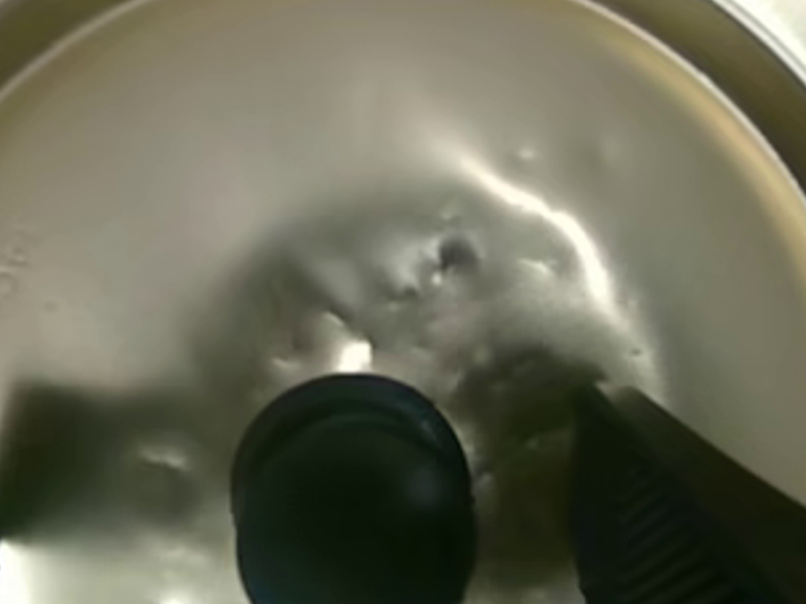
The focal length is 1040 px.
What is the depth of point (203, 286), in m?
0.131
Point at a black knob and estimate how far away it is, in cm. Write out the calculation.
Position in the image: (352, 485)
Edge pixels: (237, 530), (473, 507)
Apparent span = sqrt((473 - 237)**2 + (530 - 507)**2) = 237 px
Actual span ~ 2.4 cm
Distance = focal length * actual span / apparent span = 1040 * 2.4 / 237 = 10.5 cm
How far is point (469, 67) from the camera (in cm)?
13.2
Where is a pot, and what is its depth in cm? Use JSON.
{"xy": [434, 91], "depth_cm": 13.2}
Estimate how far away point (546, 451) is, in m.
0.125
